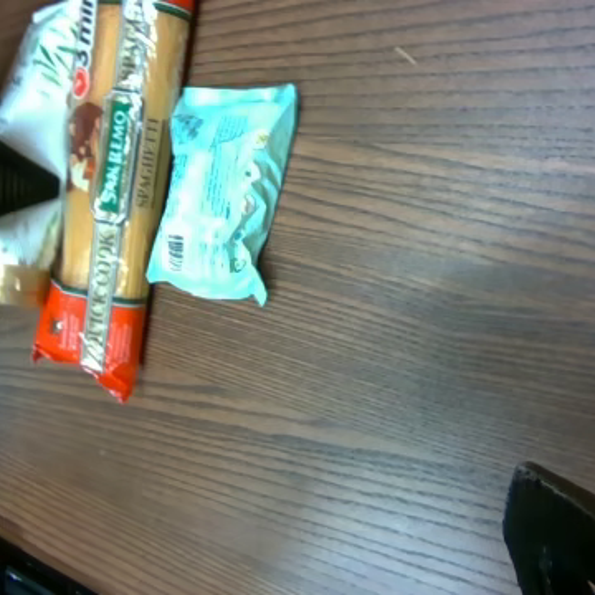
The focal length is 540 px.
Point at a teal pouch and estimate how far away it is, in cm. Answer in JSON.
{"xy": [232, 123], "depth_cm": 30.6}
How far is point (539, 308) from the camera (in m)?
0.27
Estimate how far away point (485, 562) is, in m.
0.29
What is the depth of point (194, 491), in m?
0.38
